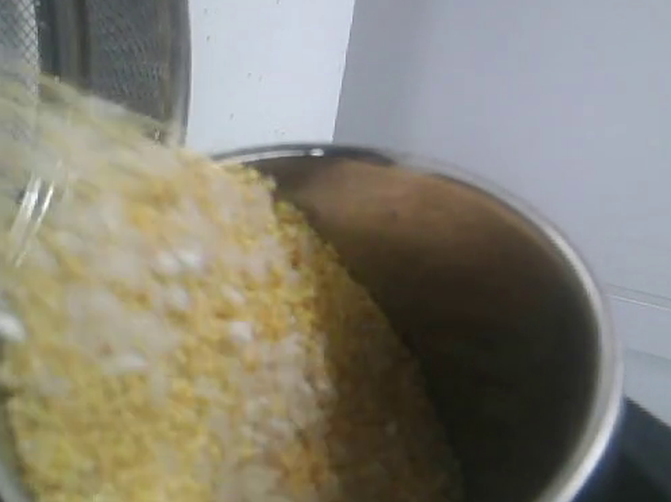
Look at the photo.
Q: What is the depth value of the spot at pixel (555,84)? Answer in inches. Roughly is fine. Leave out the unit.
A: 31
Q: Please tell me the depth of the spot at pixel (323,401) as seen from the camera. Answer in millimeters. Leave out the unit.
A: 92
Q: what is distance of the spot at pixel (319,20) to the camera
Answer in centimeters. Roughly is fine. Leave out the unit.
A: 39
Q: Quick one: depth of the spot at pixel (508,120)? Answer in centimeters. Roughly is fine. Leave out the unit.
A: 80
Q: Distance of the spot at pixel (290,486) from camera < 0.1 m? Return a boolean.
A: true
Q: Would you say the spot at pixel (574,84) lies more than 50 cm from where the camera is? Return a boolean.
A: true
